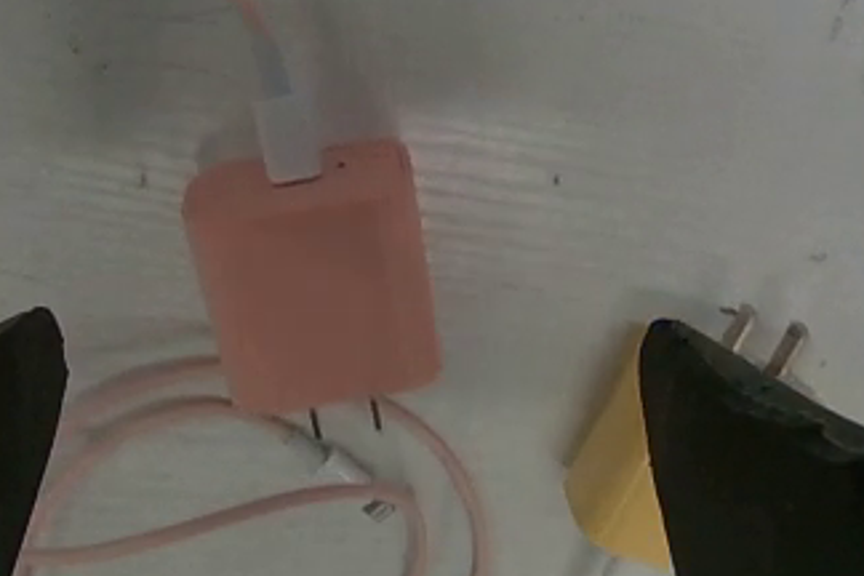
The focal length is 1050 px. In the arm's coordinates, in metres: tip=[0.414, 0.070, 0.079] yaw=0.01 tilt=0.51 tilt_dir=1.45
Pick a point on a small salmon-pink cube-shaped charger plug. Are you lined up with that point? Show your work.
Small salmon-pink cube-shaped charger plug: pixel (313, 270)
Where the gripper would land: (342, 238)
Error right in the picture: about -0.005 m
Error up in the picture: about -0.006 m
Picture right, in the arm's axes = (cos(yaw), sin(yaw)) = (cos(0.01), sin(0.01)) = (1.000, 0.010)
Picture up, in the arm's axes = (-sin(yaw), cos(yaw)) = (-0.010, 1.000)
Move = error right * picture right + error up * picture up = -0.005 * (1.000, 0.010) + (-0.006) * (-0.010, 1.000) = (-0.005, -0.006) m
New position = tip + move = (0.414, 0.070) + (-0.005, -0.006) = (0.409, 0.064) m
Distance to move = sqrt((-0.005)^2 + (-0.006)^2) = 0.008 m
Lined up (within 0.02 m)? 0.008 < 0.02, so yes
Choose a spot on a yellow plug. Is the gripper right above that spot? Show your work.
Yellow plug: pixel (609, 484)
Where the gripper would land: (342, 238)
Error right in the picture: about 0.055 m
Error up in the picture: about -0.062 m
Picture right, in the arm's axes = (cos(yaw), sin(yaw)) = (cos(0.01), sin(0.01)) = (1.000, 0.010)
Picture up, in the arm's axes = (-sin(yaw), cos(yaw)) = (-0.010, 1.000)
Move = error right * picture right + error up * picture up = 0.055 * (1.000, 0.010) + (-0.062) * (-0.010, 1.000) = (0.056, -0.061) m
New position = tip + move = (0.414, 0.070) + (0.056, -0.061) = (0.470, 0.009) m
Distance to move = sqrt(0.056^2 + (-0.061)^2) = 0.083 m
Lined up (within 0.02 m)? 0.083 >= 0.02, so no
